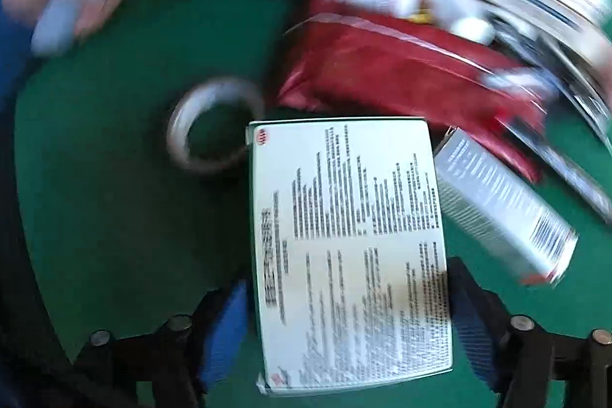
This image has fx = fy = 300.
The flat white printed box: how wide?
Answer: 0.070m
Who is nearer to the camera, the tape roll or the flat white printed box?
Answer: The flat white printed box
